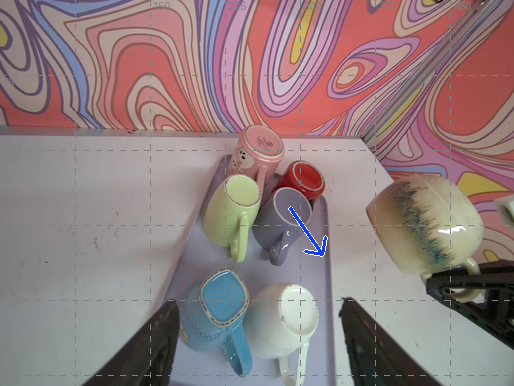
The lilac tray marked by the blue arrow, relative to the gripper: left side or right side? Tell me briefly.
Right!
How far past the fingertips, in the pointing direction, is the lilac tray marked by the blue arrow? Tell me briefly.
27.4 centimeters in the pointing direction.
